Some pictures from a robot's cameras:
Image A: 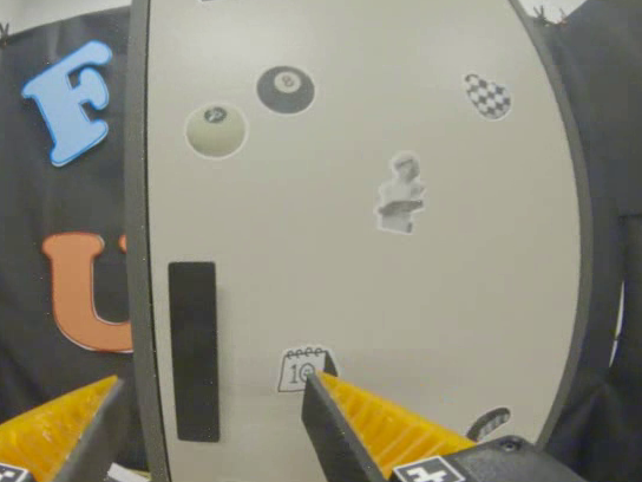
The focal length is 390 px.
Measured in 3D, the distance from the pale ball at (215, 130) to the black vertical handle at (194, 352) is 18.6 cm.
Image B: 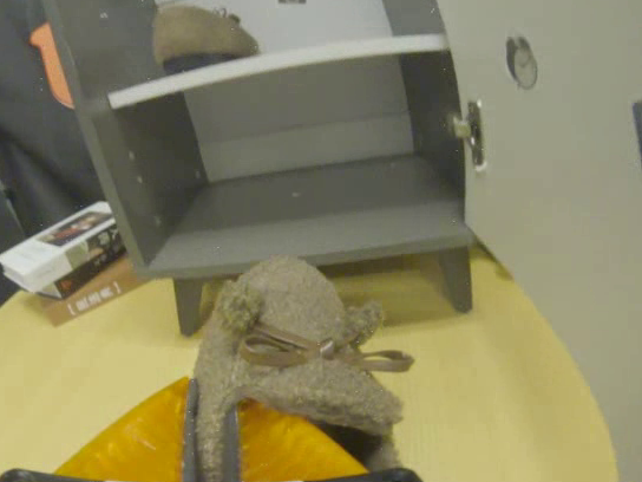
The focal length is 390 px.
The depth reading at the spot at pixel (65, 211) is 83.7 cm.
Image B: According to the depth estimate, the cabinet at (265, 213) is 46.0 cm from the camera.
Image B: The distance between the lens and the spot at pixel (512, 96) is 22.4 cm.
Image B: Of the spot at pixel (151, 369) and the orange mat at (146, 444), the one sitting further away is the spot at pixel (151, 369).
